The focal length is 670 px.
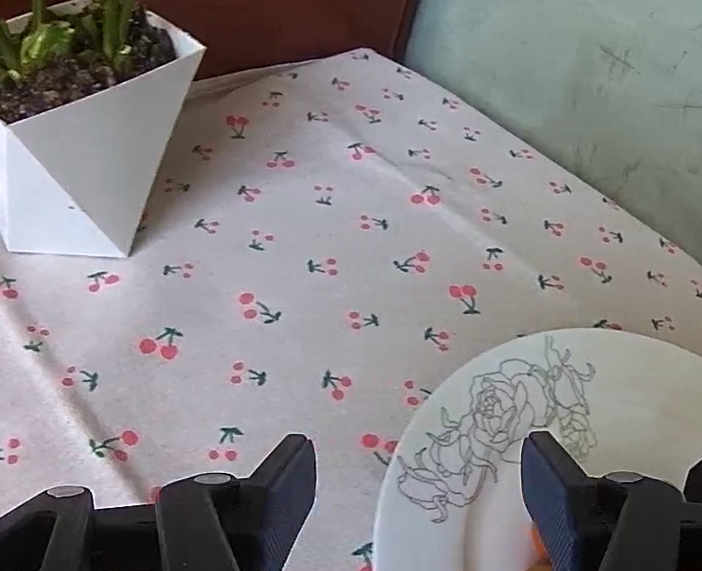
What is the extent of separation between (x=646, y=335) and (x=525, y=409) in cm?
9.1

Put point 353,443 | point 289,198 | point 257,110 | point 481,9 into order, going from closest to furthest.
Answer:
1. point 353,443
2. point 289,198
3. point 257,110
4. point 481,9

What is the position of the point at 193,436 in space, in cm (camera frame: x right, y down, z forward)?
(-5.5, 5.2, 22.5)

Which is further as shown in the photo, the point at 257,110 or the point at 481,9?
the point at 481,9

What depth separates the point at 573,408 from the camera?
0.814 ft

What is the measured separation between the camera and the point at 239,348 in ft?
0.84

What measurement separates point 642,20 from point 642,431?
0.24m

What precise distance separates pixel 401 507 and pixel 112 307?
0.450ft

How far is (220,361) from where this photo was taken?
0.819 feet

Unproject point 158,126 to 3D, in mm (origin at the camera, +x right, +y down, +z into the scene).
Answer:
(-75, -61, 249)

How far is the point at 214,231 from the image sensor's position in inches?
11.76

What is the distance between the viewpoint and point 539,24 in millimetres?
392

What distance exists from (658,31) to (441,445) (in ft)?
0.88

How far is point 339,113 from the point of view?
0.37 metres

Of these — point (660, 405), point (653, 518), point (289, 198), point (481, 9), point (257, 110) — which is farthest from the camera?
point (481, 9)

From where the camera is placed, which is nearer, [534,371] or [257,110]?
[534,371]

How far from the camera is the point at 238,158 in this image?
1.108ft

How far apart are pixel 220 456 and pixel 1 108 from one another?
0.14m

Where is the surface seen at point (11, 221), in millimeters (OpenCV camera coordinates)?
(-139, -26, 249)

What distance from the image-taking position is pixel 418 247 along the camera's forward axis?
0.31m

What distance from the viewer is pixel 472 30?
1.426ft

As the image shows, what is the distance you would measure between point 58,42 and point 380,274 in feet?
0.54
